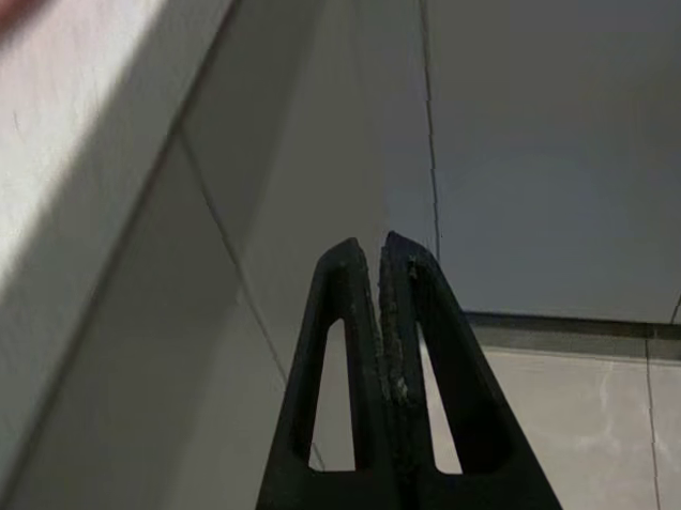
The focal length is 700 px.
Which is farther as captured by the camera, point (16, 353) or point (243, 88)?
point (243, 88)

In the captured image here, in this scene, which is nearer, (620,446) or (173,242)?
(173,242)

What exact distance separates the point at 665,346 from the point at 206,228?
872 millimetres

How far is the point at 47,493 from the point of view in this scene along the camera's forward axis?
0.245 metres

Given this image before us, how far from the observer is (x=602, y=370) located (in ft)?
3.366

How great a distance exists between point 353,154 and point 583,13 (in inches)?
9.33

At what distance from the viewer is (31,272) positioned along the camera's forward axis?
19.9 centimetres

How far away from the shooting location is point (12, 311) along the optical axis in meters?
0.191

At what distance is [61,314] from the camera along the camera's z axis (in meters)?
0.214

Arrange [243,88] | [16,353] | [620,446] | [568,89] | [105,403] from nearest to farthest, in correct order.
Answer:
[16,353], [105,403], [243,88], [568,89], [620,446]

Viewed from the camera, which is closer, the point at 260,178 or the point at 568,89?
the point at 260,178

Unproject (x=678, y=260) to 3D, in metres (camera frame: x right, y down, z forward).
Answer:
(0.406, 0.008, 0.858)

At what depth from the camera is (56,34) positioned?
0.861ft

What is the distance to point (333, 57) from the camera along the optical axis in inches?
23.45

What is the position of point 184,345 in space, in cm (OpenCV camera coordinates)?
(-8.1, 4.7, 35.2)

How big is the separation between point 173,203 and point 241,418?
16.4 cm

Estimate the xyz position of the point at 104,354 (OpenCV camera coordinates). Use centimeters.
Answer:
(-9.7, 4.1, 27.7)

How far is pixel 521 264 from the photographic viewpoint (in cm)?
91.4

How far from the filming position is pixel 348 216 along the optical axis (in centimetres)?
67.2

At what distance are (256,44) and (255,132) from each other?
5.2 cm

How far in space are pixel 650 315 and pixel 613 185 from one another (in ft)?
0.847

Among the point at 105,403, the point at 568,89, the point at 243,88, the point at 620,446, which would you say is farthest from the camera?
the point at 620,446

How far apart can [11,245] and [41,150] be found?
0.132 ft
